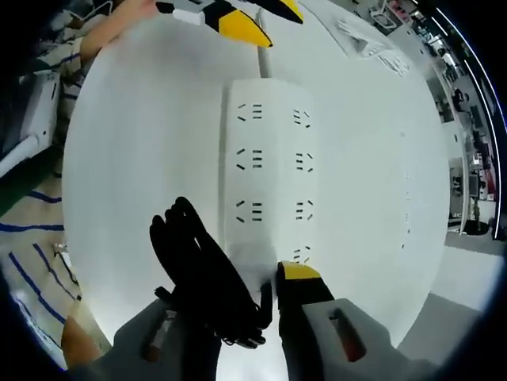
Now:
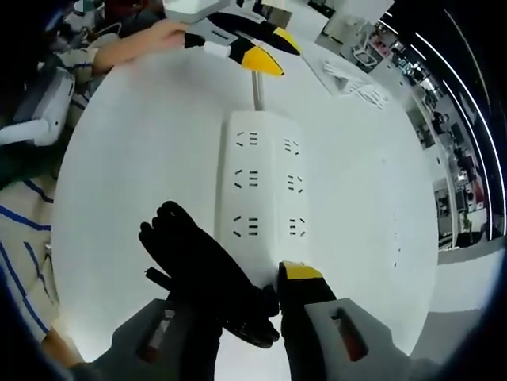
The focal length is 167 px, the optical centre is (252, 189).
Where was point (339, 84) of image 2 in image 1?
[357, 46]
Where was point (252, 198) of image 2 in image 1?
[256, 181]
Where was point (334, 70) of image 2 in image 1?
[351, 30]
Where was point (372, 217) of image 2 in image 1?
[386, 196]
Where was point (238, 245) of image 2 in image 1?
[241, 232]
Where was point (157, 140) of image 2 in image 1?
[152, 121]
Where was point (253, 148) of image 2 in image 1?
[256, 123]
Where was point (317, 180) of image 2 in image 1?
[330, 154]
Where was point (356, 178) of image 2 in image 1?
[372, 152]
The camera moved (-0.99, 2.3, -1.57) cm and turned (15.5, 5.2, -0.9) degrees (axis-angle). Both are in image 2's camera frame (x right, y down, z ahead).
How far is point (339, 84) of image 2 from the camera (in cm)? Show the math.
In image 1: (357, 46)
Lens distortion: too large to triangulate
Depth ≈ 30.9 cm
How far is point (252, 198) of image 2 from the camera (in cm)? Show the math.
In image 1: (256, 181)
Lens distortion: small
Corrected for the turn = (256, 181) rotated by (-15.5, -5.2, 0.9) degrees = (240, 227)
Parallax in y = 227 - 198 = 29 px
Pixels from centre = 227 - 189 = 38 px
Depth = (focal length × move down - pixels from centre × move ahead) / parallax = (167 × 2.3 - 38 × (-1.57)) / 29 = (384.1 - (-59.66)) / 29 = 443.76 / 29 = 15.3 cm
